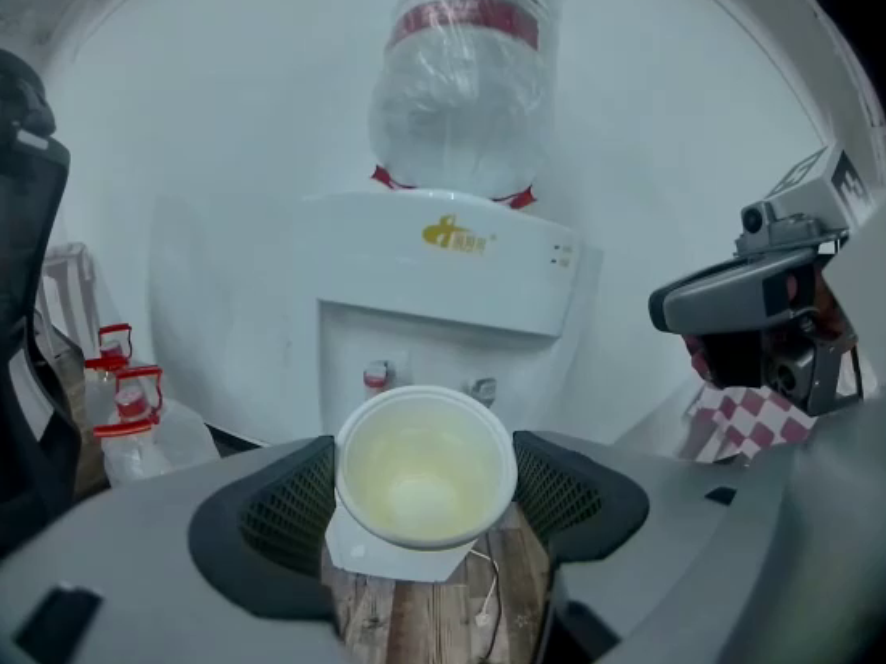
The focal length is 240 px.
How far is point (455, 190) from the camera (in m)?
0.26
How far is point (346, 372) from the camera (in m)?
0.26
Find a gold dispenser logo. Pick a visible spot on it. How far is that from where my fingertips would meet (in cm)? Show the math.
Where the fingertips would meet: at (439, 432), depth: about 11.0 cm
Gold dispenser logo: at (444, 233), depth: about 19.3 cm
Ahead = object depth - fingertip depth = 19.3 - 11.0 = 8.3 cm
Right of the fingertips: about 1.0 cm
Down from the fingertips: about -12.6 cm
Total distance = sqrt(ahead^2 + right^2 + down^2) = sqrt(8.3^2 + 1.0^2 + (-12.6)^2) = 15.1 cm
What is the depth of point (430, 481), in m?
0.09
